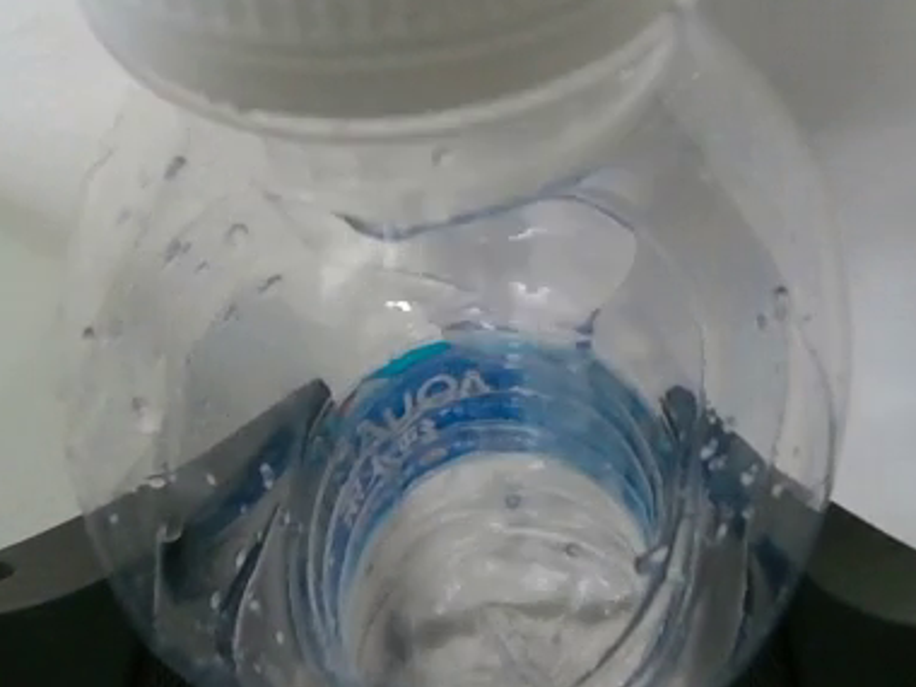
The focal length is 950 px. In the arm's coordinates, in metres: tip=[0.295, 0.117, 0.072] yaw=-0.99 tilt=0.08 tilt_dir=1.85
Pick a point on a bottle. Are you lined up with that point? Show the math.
Bottle: pixel (454, 304)
Going straight down, the gripper lands at: (527, 183)
Gap right in the image ≈ -0.014 m
Gap up in the image ≈ -0.022 m
Image right, in the arm's axes = (cos(yaw), sin(yaw)) = (cos(-0.99), sin(-0.99)) = (0.549, -0.836)
Image up, in the arm's axes = (-sin(yaw), cos(yaw)) = (0.836, 0.549)
Move = gap right × image right + gap up × image up = -0.014 × (0.549, -0.836) + (-0.022) × (0.836, 0.549) = (-0.026, 0.000) m
Goal = tip + move = (0.295, 0.117) + (-0.026, 0.000) = (0.269, 0.117) m
Distance to move = √((-0.026)² + 0.000²) = 0.026 m
Lined up (within 0.02 m)? 0.026 ≥ 0.02, so no
